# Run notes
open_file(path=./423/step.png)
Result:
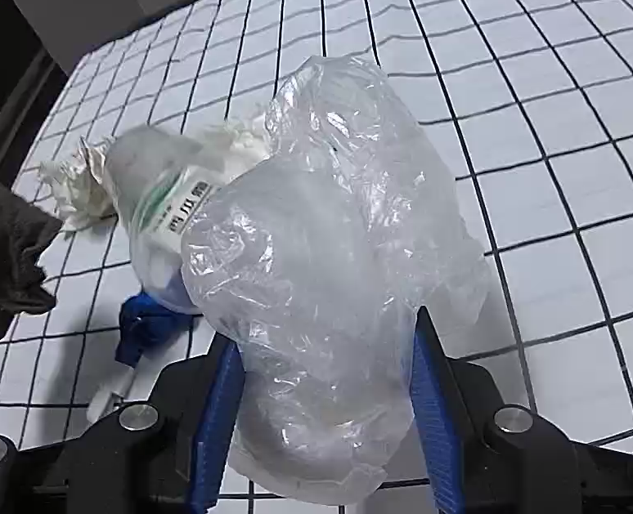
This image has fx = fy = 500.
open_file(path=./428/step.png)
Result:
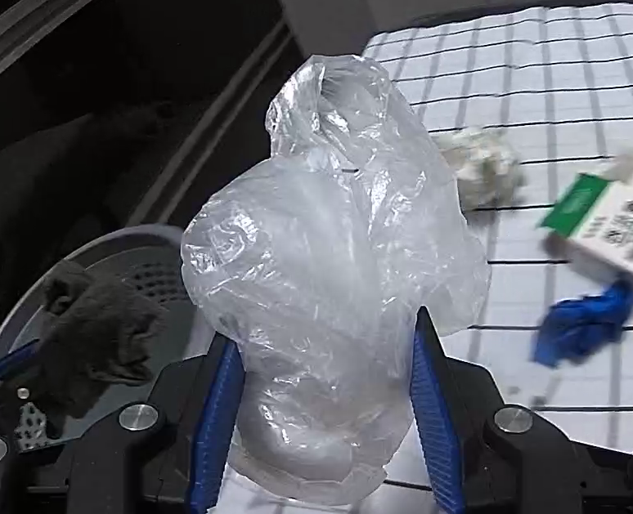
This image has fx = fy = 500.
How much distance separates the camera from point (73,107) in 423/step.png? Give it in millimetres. 474 mm
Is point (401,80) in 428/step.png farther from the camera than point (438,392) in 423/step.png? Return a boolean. True
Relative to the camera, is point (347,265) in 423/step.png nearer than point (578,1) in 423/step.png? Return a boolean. True
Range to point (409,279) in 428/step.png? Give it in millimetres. 122 mm
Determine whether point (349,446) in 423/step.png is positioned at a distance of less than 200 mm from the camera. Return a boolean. True
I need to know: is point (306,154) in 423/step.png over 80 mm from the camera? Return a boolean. True
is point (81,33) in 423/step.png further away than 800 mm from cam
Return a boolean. True
